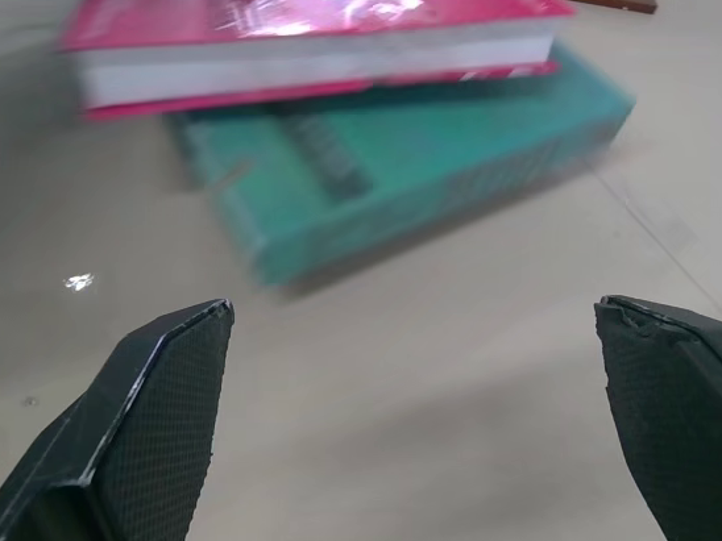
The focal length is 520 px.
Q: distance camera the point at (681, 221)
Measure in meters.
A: about 0.316 m
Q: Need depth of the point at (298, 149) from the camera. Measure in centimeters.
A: about 26.8 cm
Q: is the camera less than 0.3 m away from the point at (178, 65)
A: yep
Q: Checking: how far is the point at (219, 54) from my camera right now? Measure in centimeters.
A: about 24.7 cm
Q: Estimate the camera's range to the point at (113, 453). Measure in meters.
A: about 0.059 m
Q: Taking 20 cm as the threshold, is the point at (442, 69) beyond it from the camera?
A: yep
